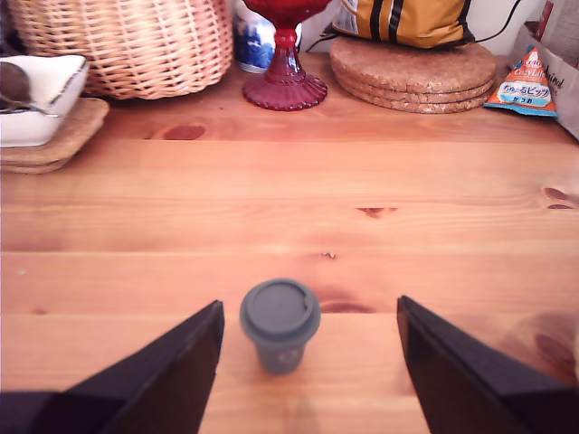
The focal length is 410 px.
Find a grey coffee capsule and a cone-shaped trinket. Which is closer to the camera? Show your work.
Grey coffee capsule: pixel (280, 324), depth ≈ 17.4 cm
Cone-shaped trinket: pixel (526, 84), depth ≈ 40.0 cm
Comparison: 17.4 < 40.0
Answer: grey coffee capsule
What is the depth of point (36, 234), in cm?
27.0
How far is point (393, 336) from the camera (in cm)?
21.8
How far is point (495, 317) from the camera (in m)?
0.228
